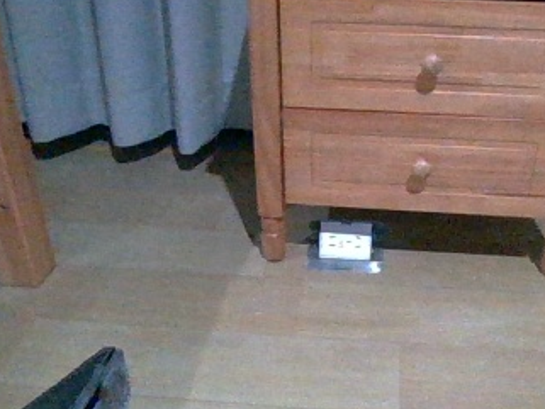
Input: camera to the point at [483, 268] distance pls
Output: It's roughly 100.4 centimetres from the lens.
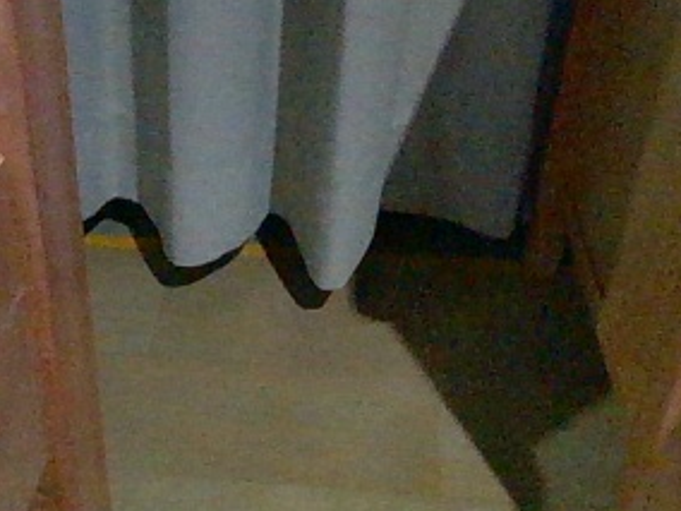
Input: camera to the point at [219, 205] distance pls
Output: It's roughly 88.3 centimetres from the lens.
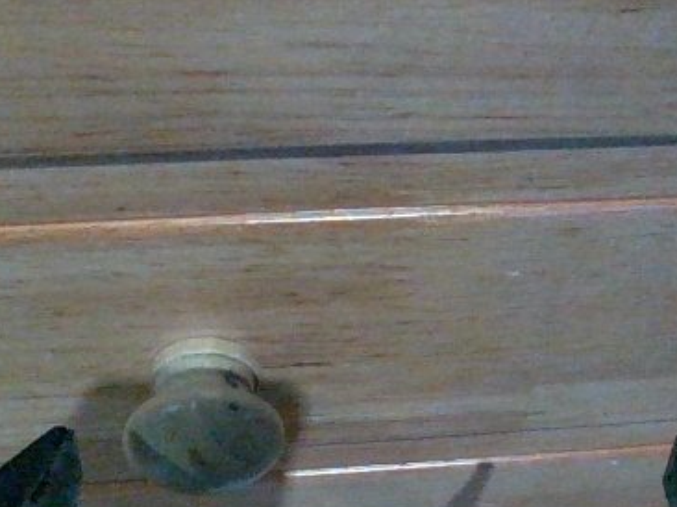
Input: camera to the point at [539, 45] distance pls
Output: It's roughly 8.7 centimetres from the lens.
